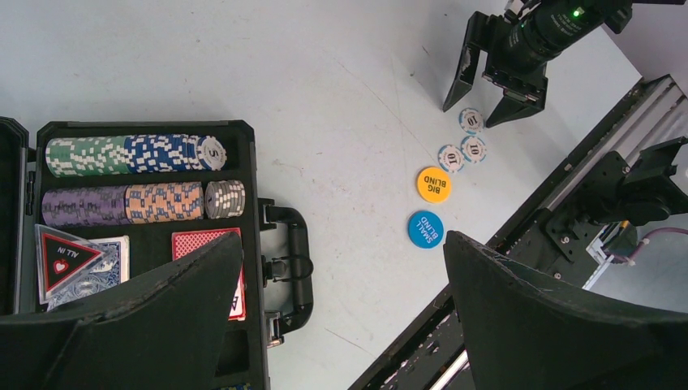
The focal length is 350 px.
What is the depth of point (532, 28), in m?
0.38
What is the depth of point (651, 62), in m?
0.63
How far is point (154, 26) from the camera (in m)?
0.44
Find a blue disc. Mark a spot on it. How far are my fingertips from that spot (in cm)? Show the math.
Where the fingertips would meet: at (342, 238), depth ≈ 14.9 cm
Blue disc: at (426, 227), depth ≈ 46.7 cm
Ahead = object depth - fingertip depth = 46.7 - 14.9 = 31.8 cm
Right of the fingertips ≈ 10.9 cm
Down from the fingertips ≈ 2.4 cm
Distance = √(ahead² + right² + down²) = √(31.8² + 10.9² + 2.4²) = 33.7 cm
